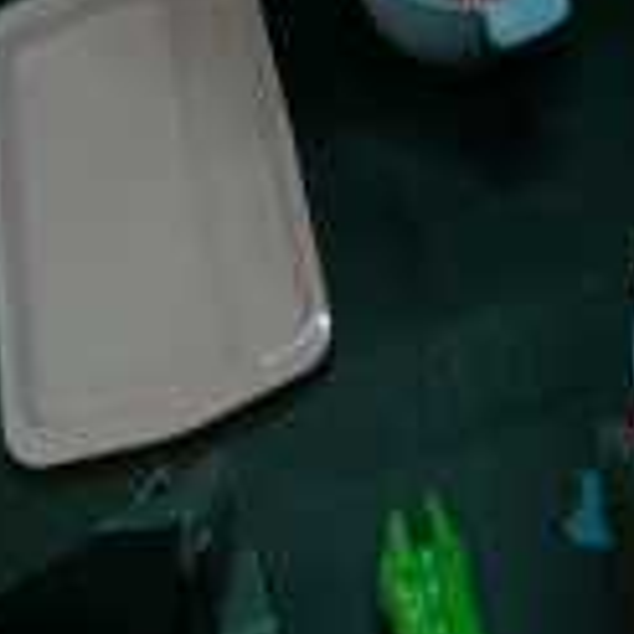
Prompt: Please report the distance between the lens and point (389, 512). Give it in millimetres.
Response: About 342 millimetres from the camera.

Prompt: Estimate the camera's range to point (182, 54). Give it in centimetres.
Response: Around 45.8 centimetres.

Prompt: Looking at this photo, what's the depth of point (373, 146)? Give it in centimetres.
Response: Looks like 42.3 centimetres.

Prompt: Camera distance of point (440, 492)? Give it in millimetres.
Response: I'd say 343 millimetres.

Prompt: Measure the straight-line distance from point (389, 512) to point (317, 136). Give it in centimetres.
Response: Somewhere around 16.2 centimetres.

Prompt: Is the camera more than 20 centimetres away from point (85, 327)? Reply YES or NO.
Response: YES.

